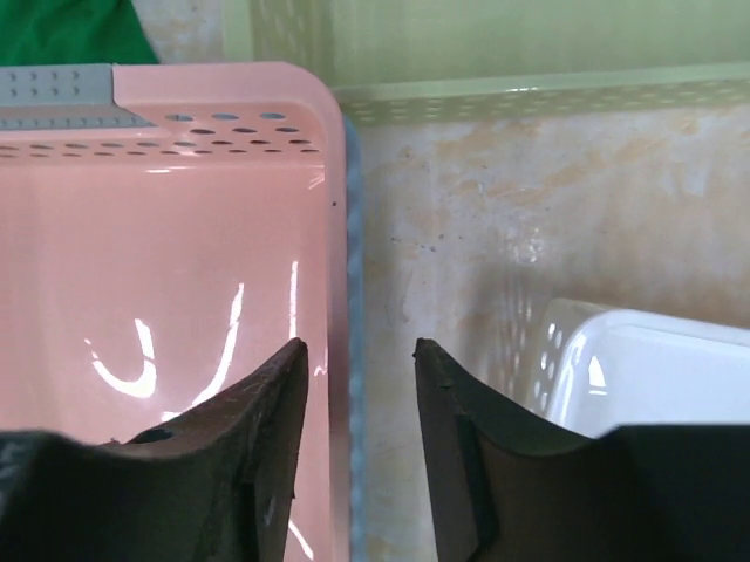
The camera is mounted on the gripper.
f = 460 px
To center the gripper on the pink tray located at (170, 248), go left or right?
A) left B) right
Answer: A
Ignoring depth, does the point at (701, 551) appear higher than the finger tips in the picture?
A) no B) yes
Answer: A
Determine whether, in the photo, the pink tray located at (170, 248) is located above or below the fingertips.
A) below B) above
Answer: B
